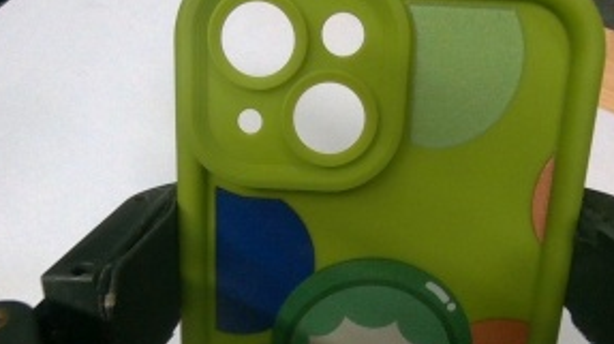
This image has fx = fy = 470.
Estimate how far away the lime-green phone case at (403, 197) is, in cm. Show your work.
Physical span ≈ 6.8 cm
Edge pixels: (178, 197), (580, 197)
Apparent span = 580 − 178 = 402 px
Distance = focal length × physical span / apparent span = 470 × 6.8 / 402 = 8.0 cm
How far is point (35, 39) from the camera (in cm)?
36.9
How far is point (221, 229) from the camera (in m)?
0.08
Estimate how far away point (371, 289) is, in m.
0.08
